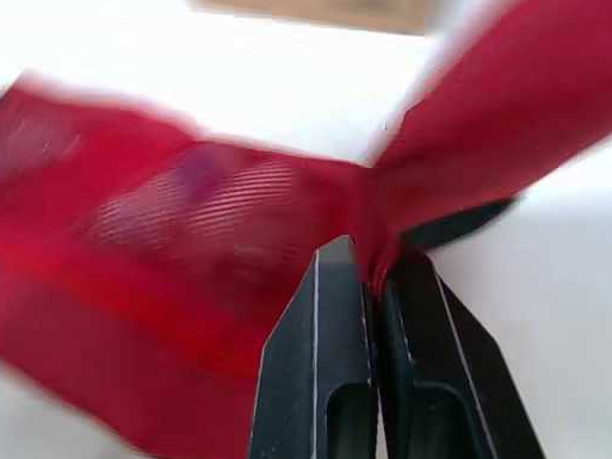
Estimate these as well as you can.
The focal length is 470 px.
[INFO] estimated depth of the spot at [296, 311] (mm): 66
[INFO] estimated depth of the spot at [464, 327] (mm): 64
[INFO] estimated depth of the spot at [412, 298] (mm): 66
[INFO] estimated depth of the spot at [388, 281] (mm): 68
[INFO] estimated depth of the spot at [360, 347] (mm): 61
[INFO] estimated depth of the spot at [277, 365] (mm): 61
